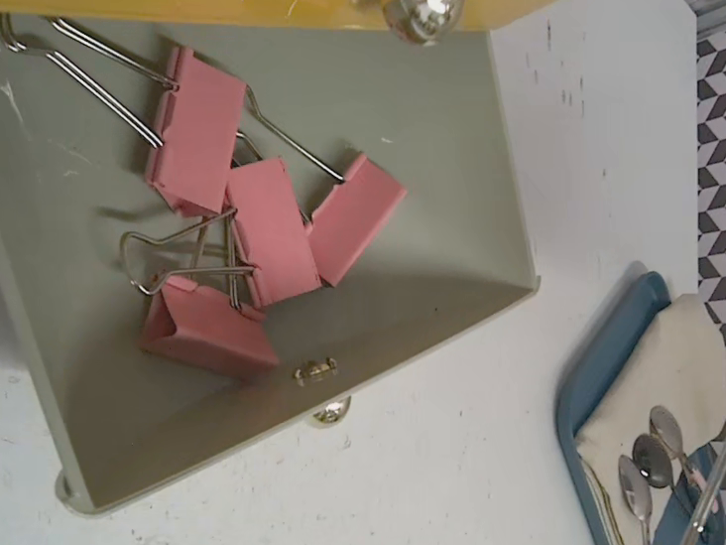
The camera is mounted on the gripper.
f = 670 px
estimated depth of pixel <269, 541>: 29.8 centimetres
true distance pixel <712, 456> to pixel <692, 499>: 6.9 centimetres
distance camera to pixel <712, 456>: 67.4 centimetres
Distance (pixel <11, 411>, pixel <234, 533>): 10.8 centimetres
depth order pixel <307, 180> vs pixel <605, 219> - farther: pixel <605, 219>
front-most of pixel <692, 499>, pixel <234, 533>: pixel <234, 533>
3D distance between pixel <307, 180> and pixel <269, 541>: 15.6 centimetres
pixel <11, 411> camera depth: 22.7 centimetres
